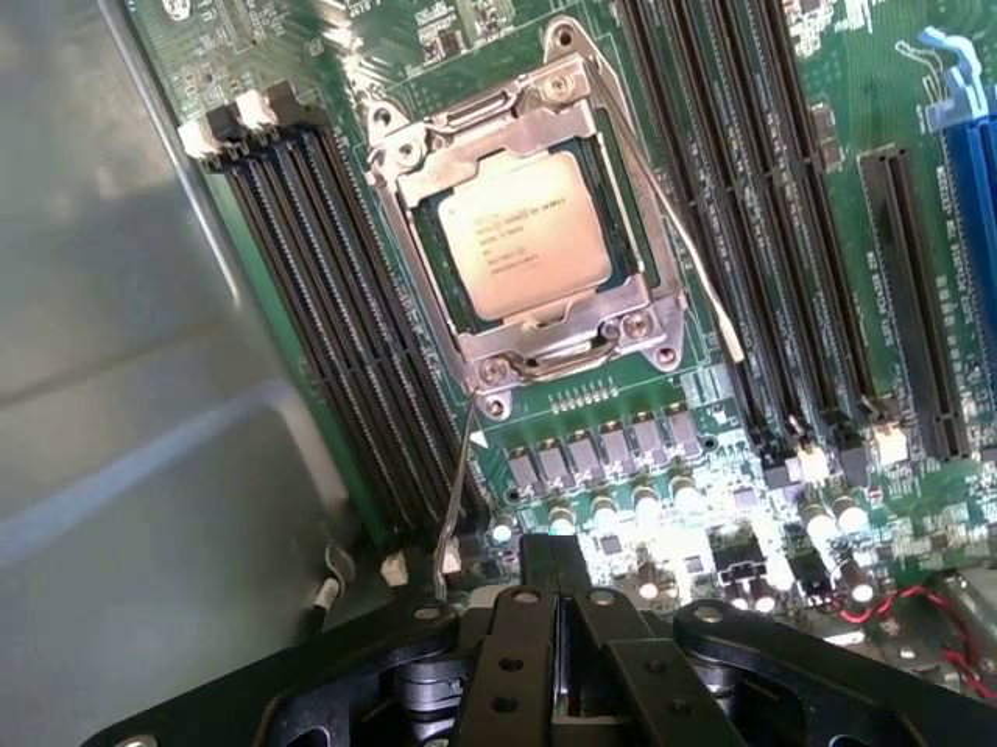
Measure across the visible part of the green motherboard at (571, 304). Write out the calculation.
Real span ≈ 21.3 cm
Opposite edges: (262, 304), (982, 304)
Apparent span = 982 - 262 = 720 px
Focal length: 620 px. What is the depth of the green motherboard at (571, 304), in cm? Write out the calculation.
Depth = focal length × real span / apparent span = 620 × 21.3 / 720 = 18.3 cm
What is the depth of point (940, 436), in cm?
17.0
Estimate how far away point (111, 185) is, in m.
0.161
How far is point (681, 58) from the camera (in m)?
0.159
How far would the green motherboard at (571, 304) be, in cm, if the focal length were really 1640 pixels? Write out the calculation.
Depth = focal length × real span / apparent span = 1640 × 21.3 / 720 = 48.5 cm
